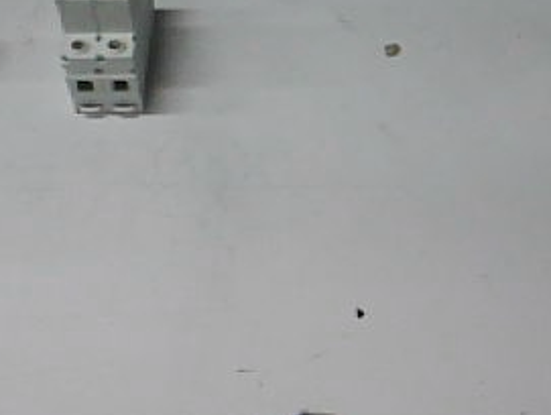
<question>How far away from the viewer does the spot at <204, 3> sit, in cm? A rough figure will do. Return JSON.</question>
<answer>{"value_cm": 57}</answer>
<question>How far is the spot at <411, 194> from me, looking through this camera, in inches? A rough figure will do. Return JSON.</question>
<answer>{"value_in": 19}</answer>
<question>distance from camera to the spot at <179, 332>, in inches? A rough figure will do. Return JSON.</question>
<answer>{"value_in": 17}</answer>
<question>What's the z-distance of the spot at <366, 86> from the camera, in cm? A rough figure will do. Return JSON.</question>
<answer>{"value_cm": 53}</answer>
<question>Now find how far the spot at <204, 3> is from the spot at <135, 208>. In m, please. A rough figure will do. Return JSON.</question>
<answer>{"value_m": 0.15}</answer>
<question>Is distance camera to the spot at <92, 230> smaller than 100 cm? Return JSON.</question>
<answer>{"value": true}</answer>
